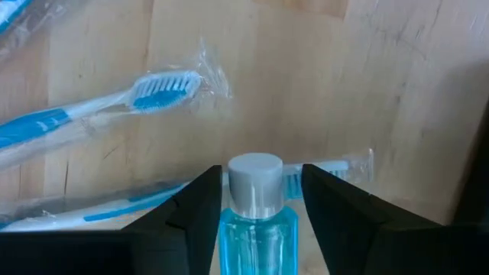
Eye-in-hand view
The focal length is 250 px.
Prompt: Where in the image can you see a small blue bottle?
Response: (257, 221)

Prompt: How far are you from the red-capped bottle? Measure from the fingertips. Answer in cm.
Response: not in view

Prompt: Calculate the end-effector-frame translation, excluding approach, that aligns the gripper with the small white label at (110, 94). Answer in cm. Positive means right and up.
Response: small white label not found

